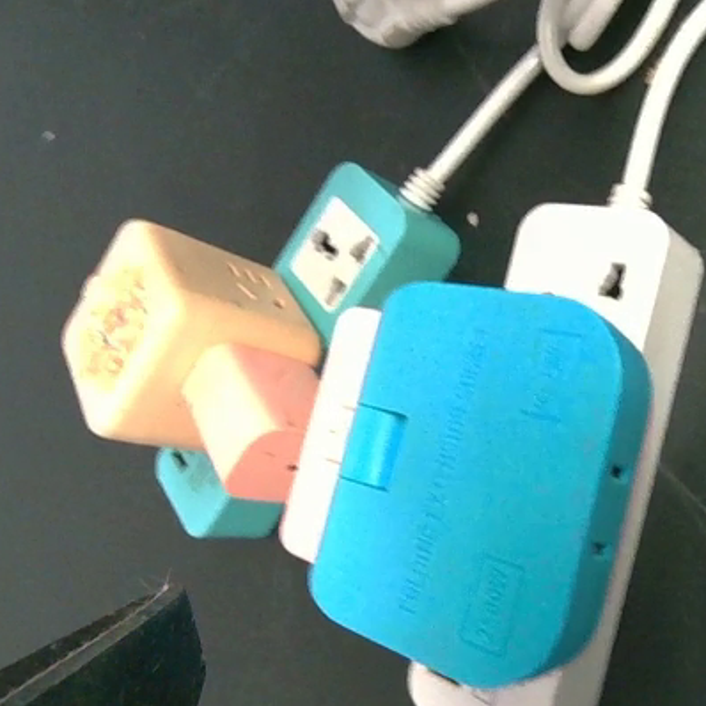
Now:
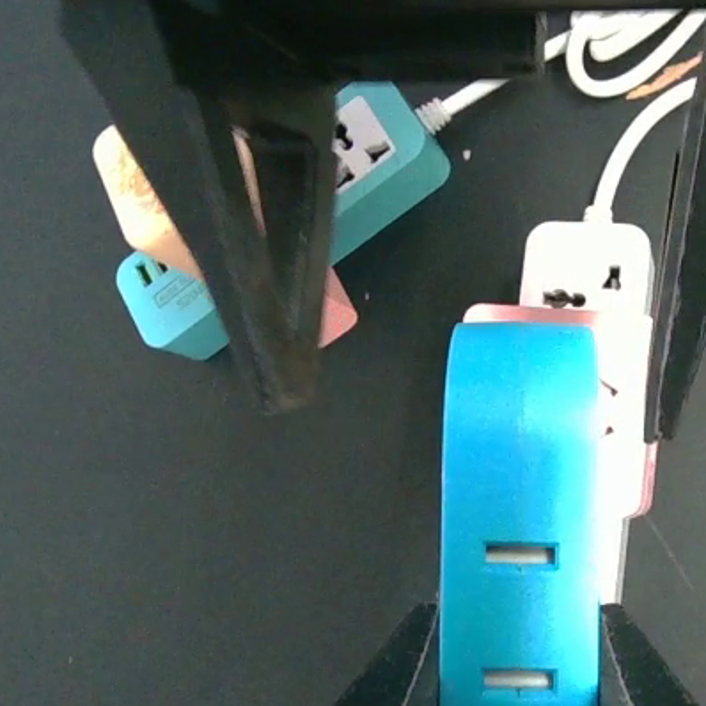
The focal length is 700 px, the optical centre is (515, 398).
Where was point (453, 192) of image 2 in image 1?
[468, 267]
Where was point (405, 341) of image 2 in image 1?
hidden
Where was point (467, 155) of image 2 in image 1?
[474, 219]
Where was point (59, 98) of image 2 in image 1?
hidden
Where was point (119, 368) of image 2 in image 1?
[194, 564]
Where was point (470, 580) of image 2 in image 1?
moved
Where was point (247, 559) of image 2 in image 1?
out of view
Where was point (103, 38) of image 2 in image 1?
moved
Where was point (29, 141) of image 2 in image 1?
hidden
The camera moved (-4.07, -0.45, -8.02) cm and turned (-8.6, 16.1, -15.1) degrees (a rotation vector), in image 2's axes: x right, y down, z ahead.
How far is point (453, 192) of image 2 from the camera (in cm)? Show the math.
Match in image 1: (468, 267)
Lens distortion: small
Without the rotation = (468, 267) rotated by (8.6, -16.1, 15.1) degrees = (312, 108)
Parallax in x = 312 − 453 = -141 px
Pixels from centre = 312 − 515 = -203 px
Depth = (focal length × move right − pixels from centre × move ahead) ÷ parallax = (700 × (-4.07) − (-203) × (-8.02)) ÷ (-141) = (-2849 − 1628.06) ÷ (-141) = -4477.06 ÷ (-141) = 31.8 cm
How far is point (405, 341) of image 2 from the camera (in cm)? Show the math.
Match in image 1: hidden, so can't triangulate
Depth by eye ≈ 31.7 cm
